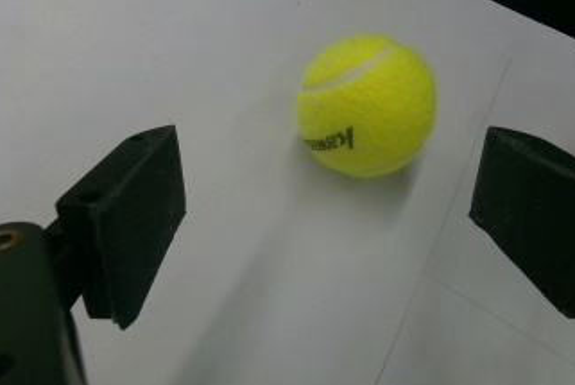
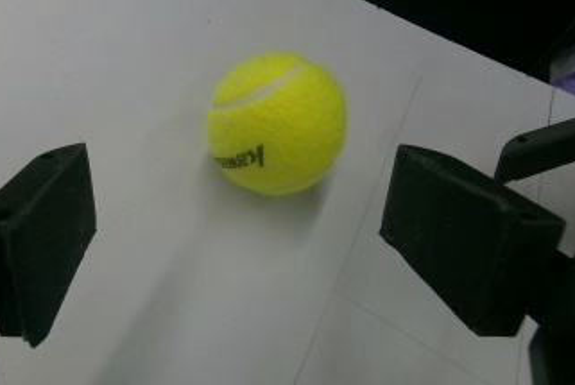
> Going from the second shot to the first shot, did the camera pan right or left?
left
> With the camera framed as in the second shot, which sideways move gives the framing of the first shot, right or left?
left
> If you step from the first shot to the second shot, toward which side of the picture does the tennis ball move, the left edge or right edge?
left edge
